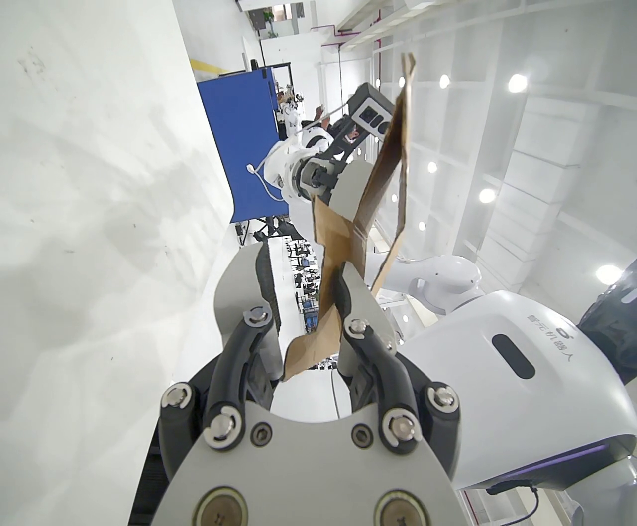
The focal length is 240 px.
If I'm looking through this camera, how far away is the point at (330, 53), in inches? It's 224.8 in away.
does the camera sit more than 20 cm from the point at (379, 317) No
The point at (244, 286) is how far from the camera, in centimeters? It's 10.5 cm away.
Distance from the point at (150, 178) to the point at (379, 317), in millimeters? Estimated: 311 mm.
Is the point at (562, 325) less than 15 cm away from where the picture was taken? No
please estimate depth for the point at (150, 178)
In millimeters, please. It's roughly 276 mm from the lens.
